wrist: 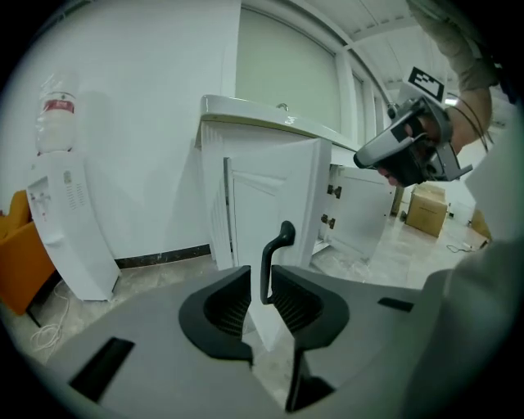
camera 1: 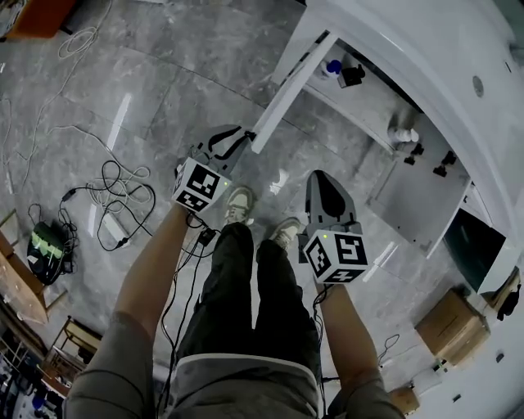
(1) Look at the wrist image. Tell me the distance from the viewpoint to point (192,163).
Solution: 656 mm
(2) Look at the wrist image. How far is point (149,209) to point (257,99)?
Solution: 1128 mm
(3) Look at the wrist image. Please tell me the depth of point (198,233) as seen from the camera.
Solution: 801 mm
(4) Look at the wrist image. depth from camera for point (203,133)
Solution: 253 mm
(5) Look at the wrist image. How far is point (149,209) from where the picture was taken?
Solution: 603 mm
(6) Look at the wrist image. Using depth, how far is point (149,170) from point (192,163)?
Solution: 252 mm
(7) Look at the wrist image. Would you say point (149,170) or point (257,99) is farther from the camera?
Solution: point (257,99)
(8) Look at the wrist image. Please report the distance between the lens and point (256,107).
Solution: 256 mm
